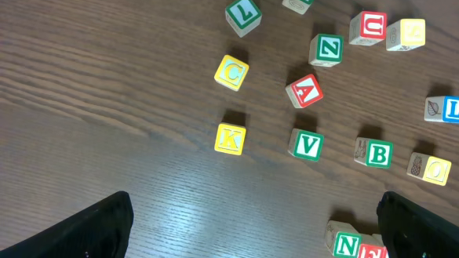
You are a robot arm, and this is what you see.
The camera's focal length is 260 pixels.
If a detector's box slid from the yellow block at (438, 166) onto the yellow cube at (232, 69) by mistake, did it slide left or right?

Left

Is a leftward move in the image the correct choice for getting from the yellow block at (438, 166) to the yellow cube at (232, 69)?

Yes

